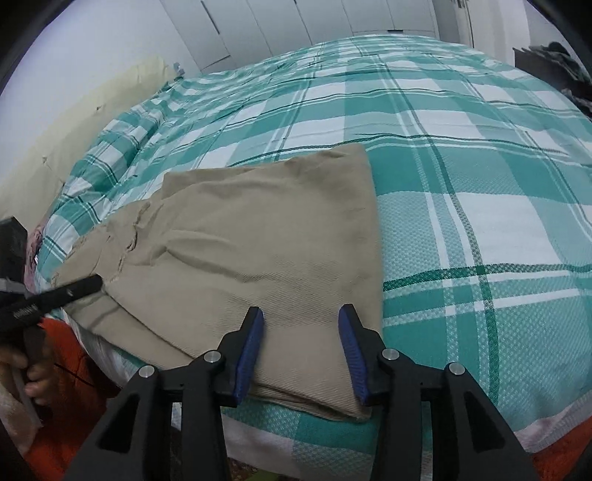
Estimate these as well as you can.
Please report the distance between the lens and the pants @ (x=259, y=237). 16.0 centimeters
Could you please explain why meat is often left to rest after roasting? Resting lets the juices settle back through the meat, so less is lost when it is carved.
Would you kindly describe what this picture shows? A gripper with two dark fingers is reaching toward a folded beige garment on a bed, while a person's hand and another dark device are visible at the left.
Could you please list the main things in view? Beige cloth, plaid bedding, gripper fingers, hand, white cabinets
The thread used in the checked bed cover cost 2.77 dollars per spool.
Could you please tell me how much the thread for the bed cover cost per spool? 2.77 dollars
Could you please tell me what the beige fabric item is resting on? The beige fabric item is resting on the bed's checked cover.
